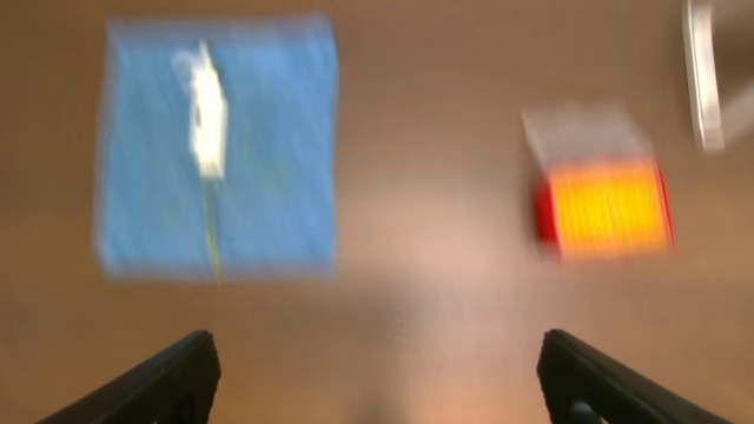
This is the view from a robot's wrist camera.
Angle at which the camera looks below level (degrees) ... 81 deg
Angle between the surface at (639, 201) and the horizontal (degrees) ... 2 deg
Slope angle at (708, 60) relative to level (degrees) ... 1 deg
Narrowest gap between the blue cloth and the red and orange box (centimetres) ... 24.8 cm
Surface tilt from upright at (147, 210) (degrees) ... 90 deg
